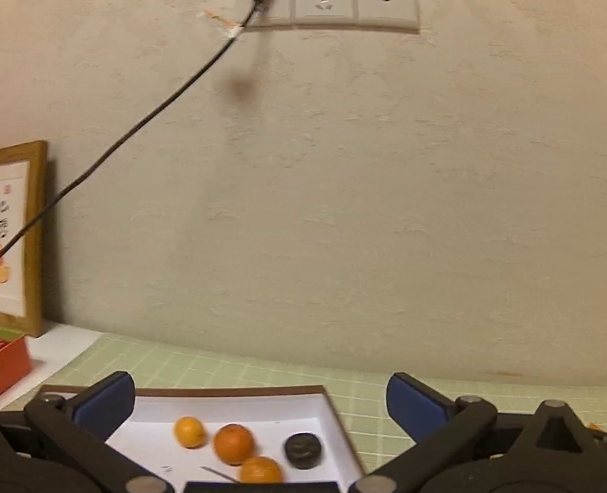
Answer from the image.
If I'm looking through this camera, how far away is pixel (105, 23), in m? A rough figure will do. 0.53 meters
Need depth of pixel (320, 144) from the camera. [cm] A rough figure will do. 52 centimeters
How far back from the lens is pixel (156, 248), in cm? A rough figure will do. 59 centimeters
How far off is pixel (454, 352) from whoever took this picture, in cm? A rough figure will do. 54 centimeters
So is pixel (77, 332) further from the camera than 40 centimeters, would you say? yes
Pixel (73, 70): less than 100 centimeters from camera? yes
